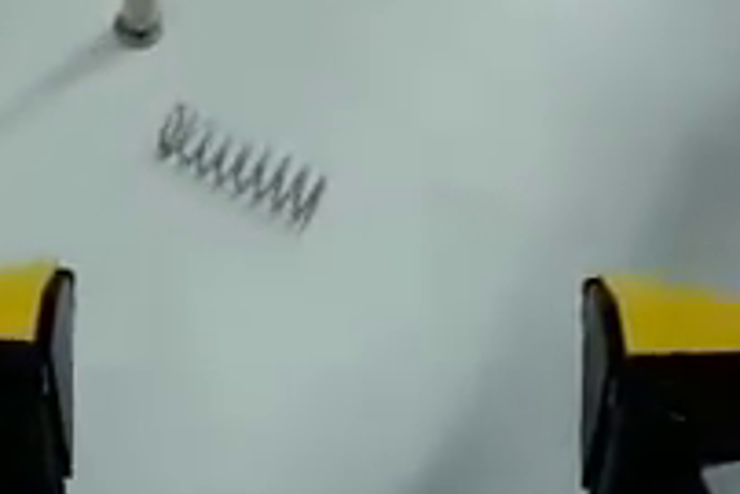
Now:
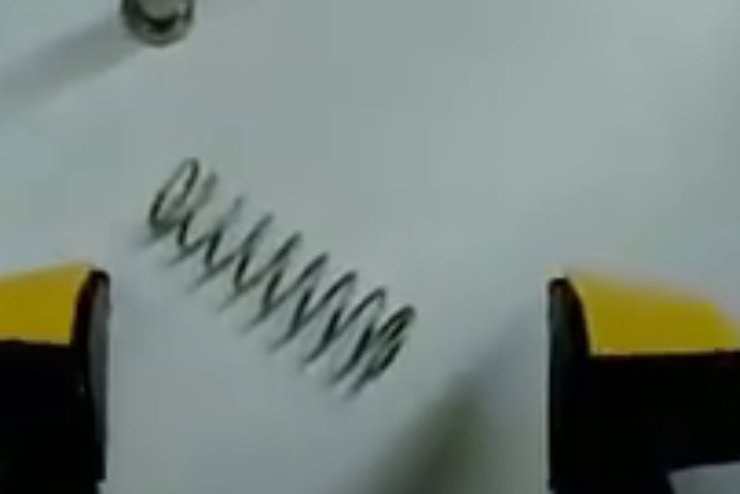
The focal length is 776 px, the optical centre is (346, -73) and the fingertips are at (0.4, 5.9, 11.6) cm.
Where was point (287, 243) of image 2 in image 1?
[245, 147]
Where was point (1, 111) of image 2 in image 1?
[42, 99]
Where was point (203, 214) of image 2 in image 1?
[192, 136]
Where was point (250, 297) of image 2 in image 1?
[228, 181]
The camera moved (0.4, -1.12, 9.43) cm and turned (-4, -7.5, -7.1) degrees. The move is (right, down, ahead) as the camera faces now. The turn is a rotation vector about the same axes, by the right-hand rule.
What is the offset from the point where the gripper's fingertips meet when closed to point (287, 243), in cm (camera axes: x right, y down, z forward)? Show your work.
Same point in image 1: (245, 147)
Lens distortion: large, but it mostly cancels out here
With the camera's turn undone = (245, 147) rotated by (4, 7.5, 7.1) degrees = (325, 80)
Disparity in y = 80 - 243 = -163 px
Pixels from centre = 80 - (-73) = 153 px
Depth = (focal length * move down - pixels from centre * move ahead) / disparity = (776 * (-1.12) - 153 * 9.43) / (-163) = (-869.12 - 1442.79) / (-163) = -2311.91 / (-163) = 14.2 cm
Right of the camera ≈ -1.1 cm
Down from the camera ≈ 6.2 cm
From the fingertips = (right, down, depth) - fingertips = (-1.1, 6.2, 14.2) - (0.4, 5.9, 11.6) = (-1.5, 0.3, 2.6) cm
Between the fingers? no
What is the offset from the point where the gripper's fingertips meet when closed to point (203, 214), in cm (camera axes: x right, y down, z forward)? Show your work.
Same point in image 1: (192, 136)
Lens distortion: large, but it mostly cancels out here
With the camera's turn undone = (192, 136) rotated by (4, 7.5, 7.1) degrees = (276, 62)
Disparity in y = 62 - 214 = -152 px
Pixels from centre = 62 - (-73) = 135 px
Depth = (focal length * move down - pixels from centre * move ahead) / disparity = (776 * (-1.12) - 135 * 9.43) / (-152) = (-869.12 - 1273.05) / (-152) = -2142.17 / (-152) = 14.1 cm
Right of the camera ≈ -2.8 cm
Down from the camera ≈ 5.6 cm
From the fingertips = (right, down, depth) - fingertips = (-2.8, 5.6, 14.1) - (0.4, 5.9, 11.6) = (-3.2, -0.3, 2.5) cm
Between the fingers? no
